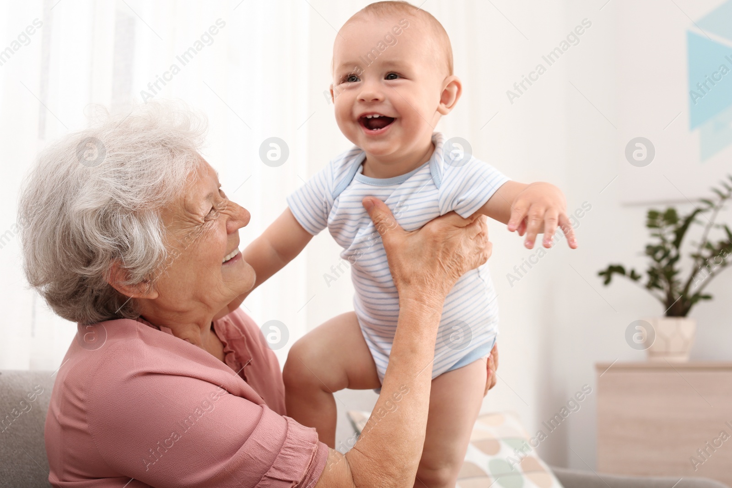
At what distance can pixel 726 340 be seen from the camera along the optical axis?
3.40 metres

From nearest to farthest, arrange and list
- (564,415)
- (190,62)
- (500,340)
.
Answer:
(190,62), (500,340), (564,415)

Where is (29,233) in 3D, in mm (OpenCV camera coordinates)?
(-580, -18, 1055)

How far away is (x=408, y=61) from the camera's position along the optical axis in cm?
115

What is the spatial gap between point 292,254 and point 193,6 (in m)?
0.92

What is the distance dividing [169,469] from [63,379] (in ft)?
0.79

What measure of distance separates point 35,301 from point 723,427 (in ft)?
9.79

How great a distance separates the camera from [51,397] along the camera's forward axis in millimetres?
1038

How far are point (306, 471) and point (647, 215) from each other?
122 inches

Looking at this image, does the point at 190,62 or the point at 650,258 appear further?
the point at 650,258

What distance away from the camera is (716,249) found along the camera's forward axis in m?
3.26

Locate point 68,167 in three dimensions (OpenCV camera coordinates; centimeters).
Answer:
(-50, -13, 104)

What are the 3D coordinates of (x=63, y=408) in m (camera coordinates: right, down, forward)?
(-0.48, 0.26, 0.97)

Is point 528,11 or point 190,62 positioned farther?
point 528,11

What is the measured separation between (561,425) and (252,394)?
3196 millimetres

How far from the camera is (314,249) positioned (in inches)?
90.8

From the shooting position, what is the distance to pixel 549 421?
3.76m

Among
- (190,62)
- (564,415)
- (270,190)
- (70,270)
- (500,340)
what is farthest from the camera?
(564,415)

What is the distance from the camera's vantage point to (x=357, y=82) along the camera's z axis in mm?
1170

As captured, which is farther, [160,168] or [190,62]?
[190,62]

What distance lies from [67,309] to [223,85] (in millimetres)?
1016

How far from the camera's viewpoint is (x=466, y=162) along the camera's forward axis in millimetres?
1188

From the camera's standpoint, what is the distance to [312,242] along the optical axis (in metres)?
2.30
